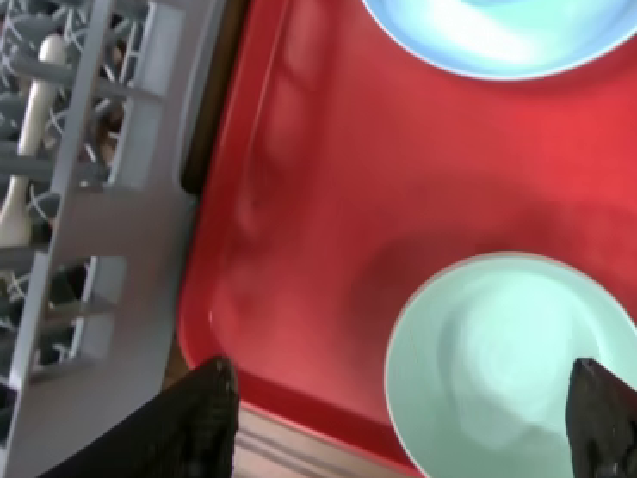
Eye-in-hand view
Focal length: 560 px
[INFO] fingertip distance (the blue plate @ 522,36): 238mm
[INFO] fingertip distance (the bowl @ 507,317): 207mm
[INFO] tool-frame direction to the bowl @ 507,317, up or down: down
